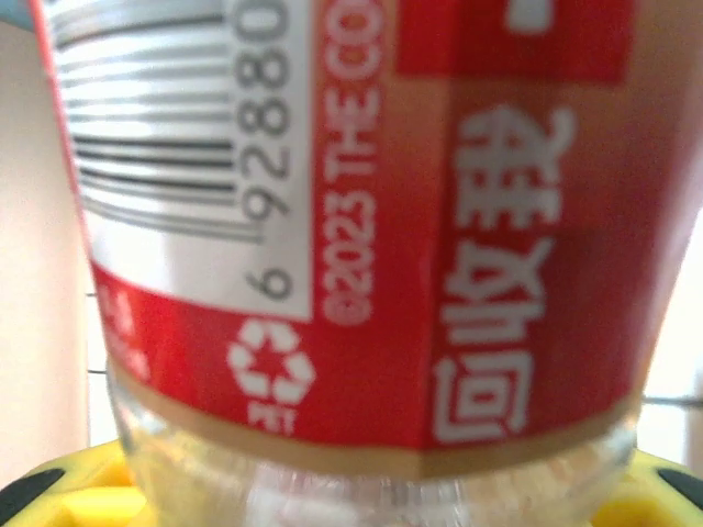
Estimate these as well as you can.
depth at pixel (33, 79) (millimeters): 590
pixel (109, 477) vs pixel (680, 433) closest: pixel (109, 477)
Euclidean distance pixel (109, 477) to pixel (33, 79) (millimeters): 718
distance pixel (680, 433) to pixel (687, 326) (millimeters): 53
